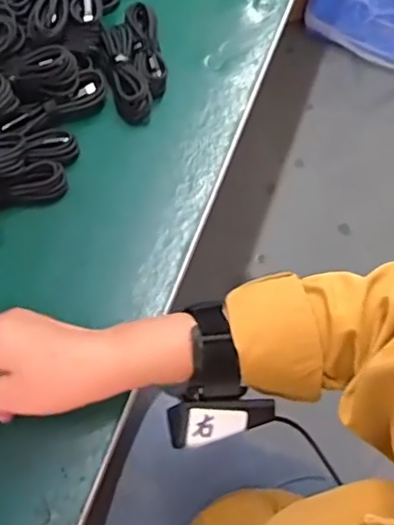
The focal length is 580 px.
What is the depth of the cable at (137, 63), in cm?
57.1
